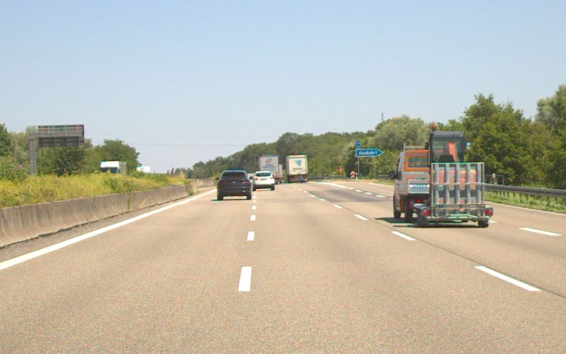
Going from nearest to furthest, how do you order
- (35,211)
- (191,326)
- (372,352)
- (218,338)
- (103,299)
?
1. (372,352)
2. (218,338)
3. (191,326)
4. (103,299)
5. (35,211)

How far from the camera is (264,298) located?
21306 mm

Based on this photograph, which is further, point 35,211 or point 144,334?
point 35,211

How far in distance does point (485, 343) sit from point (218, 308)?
4.87 m

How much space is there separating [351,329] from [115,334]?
2.36 meters

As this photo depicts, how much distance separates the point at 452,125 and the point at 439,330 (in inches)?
1251

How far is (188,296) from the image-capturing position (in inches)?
868

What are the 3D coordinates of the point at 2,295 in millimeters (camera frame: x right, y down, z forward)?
(-3465, 1455, 21850)

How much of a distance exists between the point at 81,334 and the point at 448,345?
3553 millimetres

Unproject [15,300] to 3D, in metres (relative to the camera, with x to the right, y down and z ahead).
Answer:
(-3.13, 1.44, 20.67)

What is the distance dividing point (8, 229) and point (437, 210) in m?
18.6

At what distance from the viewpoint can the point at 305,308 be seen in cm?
1999

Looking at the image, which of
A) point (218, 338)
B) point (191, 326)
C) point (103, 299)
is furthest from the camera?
point (103, 299)

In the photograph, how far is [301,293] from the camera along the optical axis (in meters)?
22.4

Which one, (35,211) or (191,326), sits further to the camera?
(35,211)

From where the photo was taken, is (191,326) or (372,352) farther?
(191,326)

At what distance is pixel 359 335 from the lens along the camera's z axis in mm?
16649

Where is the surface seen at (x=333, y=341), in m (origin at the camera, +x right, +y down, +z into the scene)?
(0.46, 1.49, 16.02)

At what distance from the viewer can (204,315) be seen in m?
19.1

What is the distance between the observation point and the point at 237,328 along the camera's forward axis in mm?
17438

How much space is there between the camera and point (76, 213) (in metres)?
47.1

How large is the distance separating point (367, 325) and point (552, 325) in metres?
1.87

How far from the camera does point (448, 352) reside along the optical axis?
1519 cm
